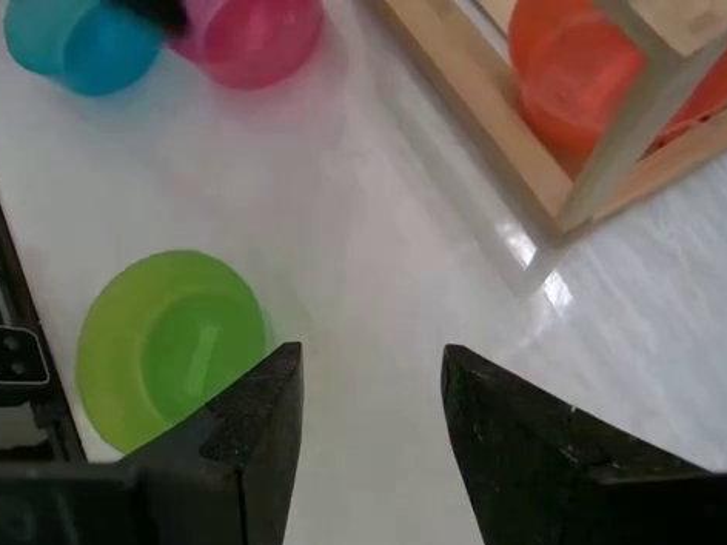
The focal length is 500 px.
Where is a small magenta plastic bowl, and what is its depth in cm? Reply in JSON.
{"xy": [253, 36], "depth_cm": 35.0}
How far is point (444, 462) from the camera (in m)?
0.278
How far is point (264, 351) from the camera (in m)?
0.316
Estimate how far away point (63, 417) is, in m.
0.347
